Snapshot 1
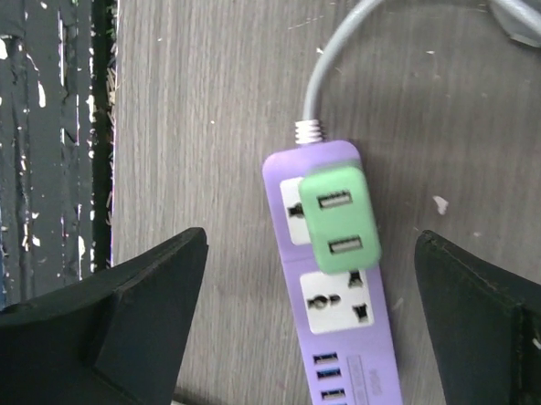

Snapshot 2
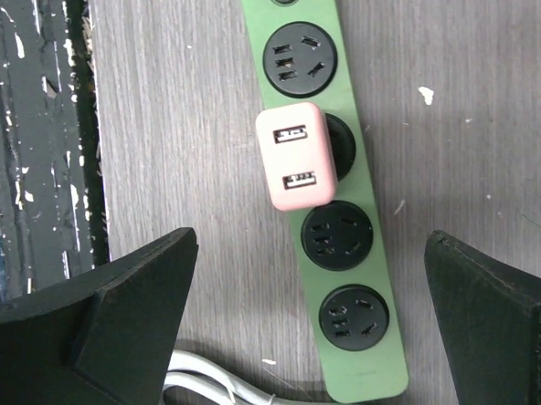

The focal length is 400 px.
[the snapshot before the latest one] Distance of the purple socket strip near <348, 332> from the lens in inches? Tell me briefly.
Around 8.1 inches.
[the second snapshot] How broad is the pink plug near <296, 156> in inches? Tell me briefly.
About 1.0 inches across.
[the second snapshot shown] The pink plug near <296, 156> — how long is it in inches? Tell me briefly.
1.5 inches, roughly.
